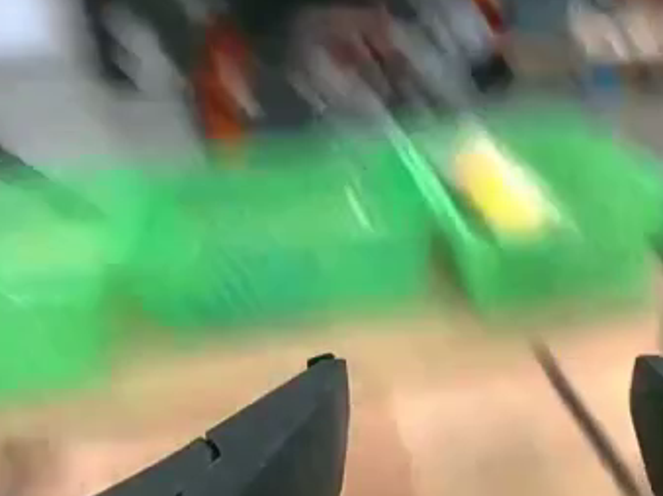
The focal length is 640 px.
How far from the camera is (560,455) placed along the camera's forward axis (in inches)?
15.94

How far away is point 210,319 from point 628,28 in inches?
96.09

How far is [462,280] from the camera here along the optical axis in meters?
0.312

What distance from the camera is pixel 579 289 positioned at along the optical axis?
0.299 m

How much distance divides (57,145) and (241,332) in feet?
11.852

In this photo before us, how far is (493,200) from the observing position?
1.025ft

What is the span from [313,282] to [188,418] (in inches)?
3.28

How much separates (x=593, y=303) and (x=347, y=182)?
0.164 metres

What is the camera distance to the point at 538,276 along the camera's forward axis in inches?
11.50

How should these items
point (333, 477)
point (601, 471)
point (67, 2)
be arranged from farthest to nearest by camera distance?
point (67, 2) > point (601, 471) > point (333, 477)

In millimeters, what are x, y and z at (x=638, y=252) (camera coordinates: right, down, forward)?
(150, 2, 290)

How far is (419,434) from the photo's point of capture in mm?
444

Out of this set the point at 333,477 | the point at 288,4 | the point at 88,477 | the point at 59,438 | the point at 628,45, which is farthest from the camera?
the point at 628,45

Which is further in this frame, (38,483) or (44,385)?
(38,483)

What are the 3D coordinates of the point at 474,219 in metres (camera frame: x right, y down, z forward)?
(0.076, -0.015, 0.328)

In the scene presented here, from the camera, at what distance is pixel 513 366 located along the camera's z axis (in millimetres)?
500

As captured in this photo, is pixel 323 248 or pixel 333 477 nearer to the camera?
pixel 333 477

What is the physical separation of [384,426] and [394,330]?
179 mm

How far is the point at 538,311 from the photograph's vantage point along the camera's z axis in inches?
11.90

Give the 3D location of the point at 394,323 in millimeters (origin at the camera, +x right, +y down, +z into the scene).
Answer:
(32, 37, 310)

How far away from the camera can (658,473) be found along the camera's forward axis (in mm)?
87

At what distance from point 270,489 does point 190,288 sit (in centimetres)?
24.1
